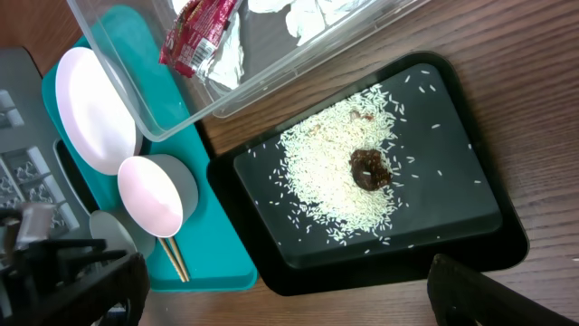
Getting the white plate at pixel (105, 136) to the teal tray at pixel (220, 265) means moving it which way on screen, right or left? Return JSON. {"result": "right"}
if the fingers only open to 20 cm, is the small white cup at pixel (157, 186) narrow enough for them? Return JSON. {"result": true}
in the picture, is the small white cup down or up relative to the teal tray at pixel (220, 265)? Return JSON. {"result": "up"}
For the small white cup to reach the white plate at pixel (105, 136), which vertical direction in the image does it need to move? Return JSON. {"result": "up"}
